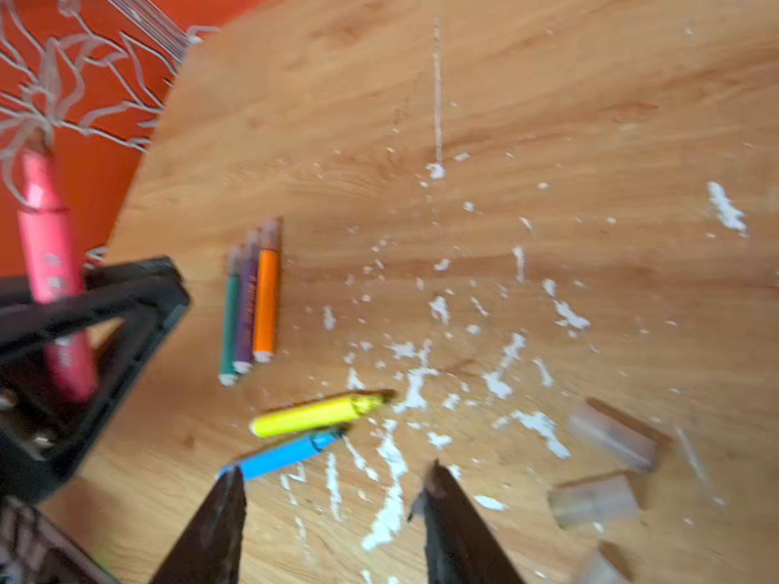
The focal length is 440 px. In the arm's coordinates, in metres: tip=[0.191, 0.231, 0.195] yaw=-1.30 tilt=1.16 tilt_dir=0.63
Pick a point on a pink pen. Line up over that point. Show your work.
Pink pen: at (56, 278)
Where the gripper would land: (558, 512)
Gap right in the picture ≈ -0.096 m
Gap up in the picture ≈ 0.066 m
Picture right, in the arm's axes = (cos(yaw), sin(yaw)) = (cos(-1.30), sin(-1.30)) = (0.267, -0.964)
Picture up, in the arm's axes = (-sin(yaw), cos(yaw)) = (0.964, 0.267)
Move = gap right × picture right + gap up × picture up = -0.096 × (0.267, -0.964) + 0.066 × (0.964, 0.267) = (0.038, 0.110) m
Goal = tip + move = (0.191, 0.231) + (0.038, 0.110) = (0.229, 0.341) m
Distance to move = √(0.038² + 0.110²) = 0.116 m
Lined up before moving (within 0.02 m)? 0.116 ≥ 0.02, so no
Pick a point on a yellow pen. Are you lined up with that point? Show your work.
Yellow pen: at (343, 408)
Where the gripper would land: (558, 512)
Gap right in the picture ≈ -0.122 m
Gap up in the picture ≈ 0.062 m
Picture right, in the arm's axes = (cos(yaw), sin(yaw)) = (cos(-1.30), sin(-1.30)) = (0.267, -0.964)
Picture up, in the arm's axes = (-sin(yaw), cos(yaw)) = (0.964, 0.267)
Move = gap right × picture right + gap up × picture up = -0.122 × (0.267, -0.964) + 0.062 × (0.964, 0.267) = (0.027, 0.134) m
Goal = tip + move = (0.191, 0.231) + (0.027, 0.134) = (0.218, 0.365) m
Distance to move = √(0.027² + 0.134²) = 0.137 m
Lined up (within 0.02 m)? 0.137 ≥ 0.02, so no
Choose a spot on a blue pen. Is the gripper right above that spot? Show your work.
Blue pen: at (299, 449)
Where the gripper would land: (558, 512)
Gap right in the picture ≈ -0.161 m
Gap up in the picture ≈ 0.042 m
Picture right, in the arm's axes = (cos(yaw), sin(yaw)) = (cos(-1.30), sin(-1.30)) = (0.267, -0.964)
Picture up, in the arm's axes = (-sin(yaw), cos(yaw)) = (0.964, 0.267)
Move = gap right × picture right + gap up × picture up = -0.161 × (0.267, -0.964) + 0.042 × (0.964, 0.267) = (-0.002, 0.166) m
Goal = tip + move = (0.191, 0.231) + (-0.002, 0.166) = (0.189, 0.397) m
Distance to move = √((-0.002)² + 0.166²) = 0.166 m
Lined up (within 0.02 m)? 0.166 ≥ 0.02, so no
